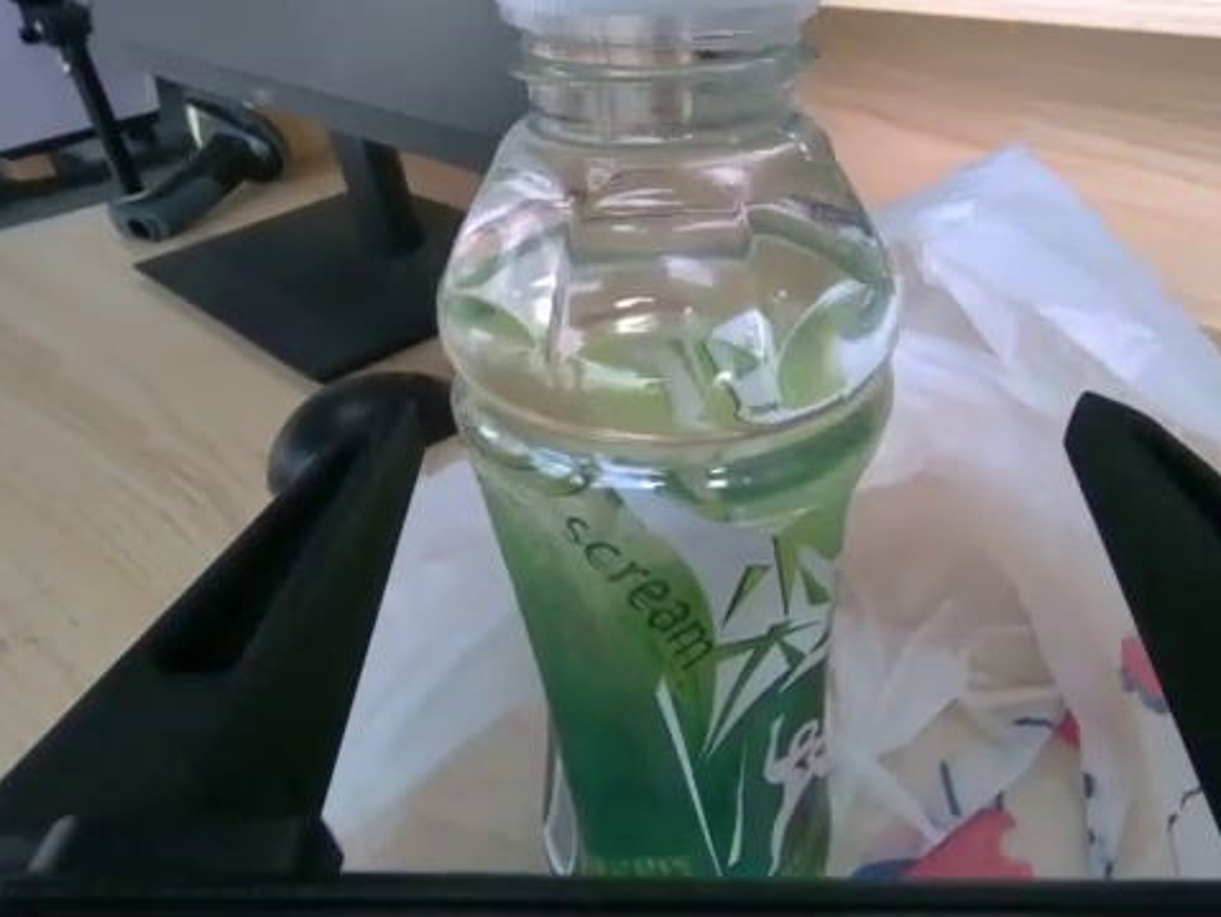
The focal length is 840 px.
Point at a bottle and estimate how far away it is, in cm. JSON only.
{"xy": [667, 302], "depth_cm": 9.0}
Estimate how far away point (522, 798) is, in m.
0.198
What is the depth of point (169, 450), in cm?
38.5
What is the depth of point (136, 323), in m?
0.488
